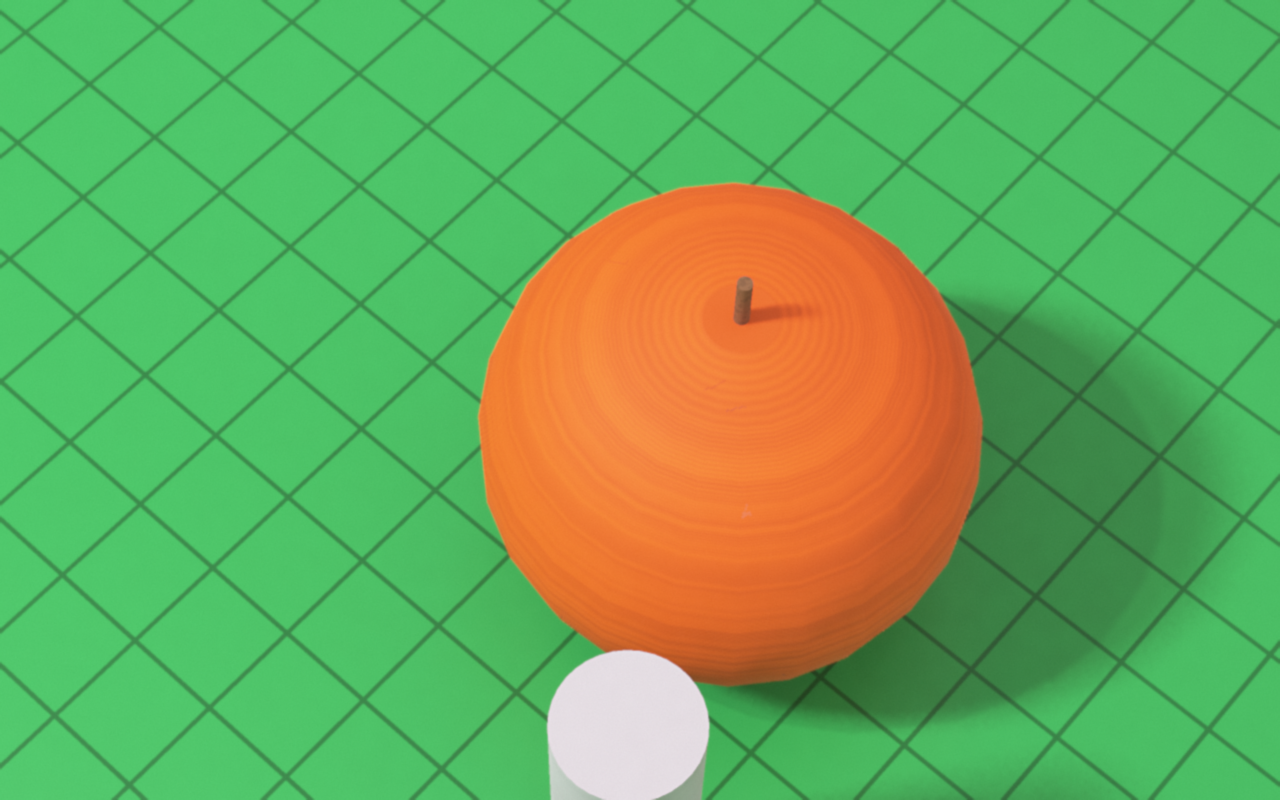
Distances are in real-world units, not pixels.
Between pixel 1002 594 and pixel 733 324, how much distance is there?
9.1cm

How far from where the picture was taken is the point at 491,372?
395 mm

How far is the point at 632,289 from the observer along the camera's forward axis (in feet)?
1.23

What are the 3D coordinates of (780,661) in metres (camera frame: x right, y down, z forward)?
(0.022, 0.041, 0.384)

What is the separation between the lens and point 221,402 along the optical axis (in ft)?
1.47

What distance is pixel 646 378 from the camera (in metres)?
0.37

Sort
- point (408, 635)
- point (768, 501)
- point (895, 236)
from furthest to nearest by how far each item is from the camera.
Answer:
point (895, 236)
point (408, 635)
point (768, 501)

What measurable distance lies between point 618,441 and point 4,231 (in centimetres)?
15.5

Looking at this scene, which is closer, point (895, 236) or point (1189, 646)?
point (1189, 646)

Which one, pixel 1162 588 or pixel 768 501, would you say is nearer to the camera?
pixel 768 501

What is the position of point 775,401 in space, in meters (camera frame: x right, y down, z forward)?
(0.020, 0.000, 0.365)

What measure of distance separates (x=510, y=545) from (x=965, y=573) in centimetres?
8.8

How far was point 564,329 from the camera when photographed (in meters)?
0.38

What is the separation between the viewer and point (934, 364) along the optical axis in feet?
1.24

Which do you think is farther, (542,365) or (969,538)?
(969,538)

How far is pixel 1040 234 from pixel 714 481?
12.9 cm

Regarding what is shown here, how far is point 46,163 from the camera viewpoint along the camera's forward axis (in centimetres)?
47.0

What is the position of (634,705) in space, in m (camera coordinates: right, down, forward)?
(-0.001, 0.042, 0.336)

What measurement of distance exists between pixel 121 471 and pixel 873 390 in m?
0.15

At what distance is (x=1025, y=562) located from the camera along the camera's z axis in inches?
17.08

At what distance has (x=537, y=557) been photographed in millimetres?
384

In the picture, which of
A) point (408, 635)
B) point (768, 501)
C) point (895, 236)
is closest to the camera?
point (768, 501)
